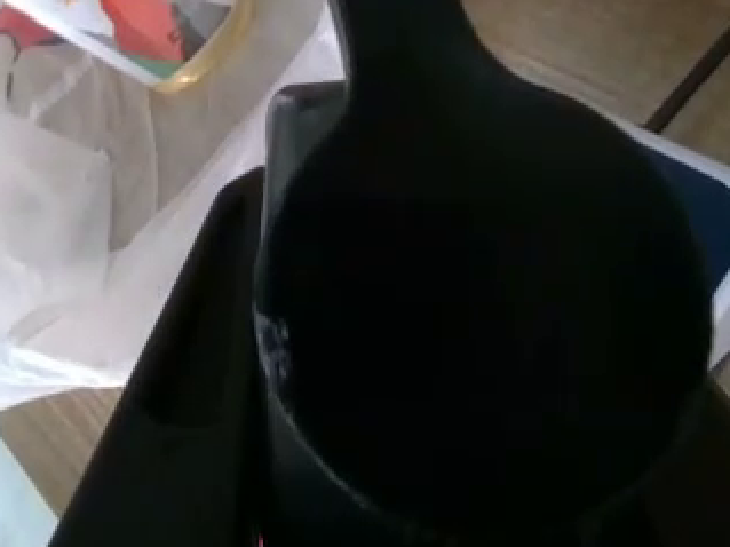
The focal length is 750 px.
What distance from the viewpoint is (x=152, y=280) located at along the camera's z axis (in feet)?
0.902

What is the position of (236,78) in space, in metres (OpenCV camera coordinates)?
(-0.052, -0.079, 0.297)

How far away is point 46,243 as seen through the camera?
303 mm

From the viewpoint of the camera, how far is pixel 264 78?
0.293 metres

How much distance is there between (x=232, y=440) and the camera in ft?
0.261

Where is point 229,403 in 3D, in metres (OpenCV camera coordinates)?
(-0.015, 0.014, 0.083)

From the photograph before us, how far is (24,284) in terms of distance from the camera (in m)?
0.289

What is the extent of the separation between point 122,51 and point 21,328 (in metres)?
0.107

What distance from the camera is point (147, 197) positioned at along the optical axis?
1.002ft

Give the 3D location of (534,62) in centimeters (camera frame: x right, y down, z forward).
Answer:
(5.6, -7.0, 25.0)

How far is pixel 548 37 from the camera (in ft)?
0.820

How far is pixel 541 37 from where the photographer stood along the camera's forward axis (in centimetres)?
25.1

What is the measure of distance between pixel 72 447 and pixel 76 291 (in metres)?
0.064

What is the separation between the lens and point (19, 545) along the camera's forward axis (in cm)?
125.1
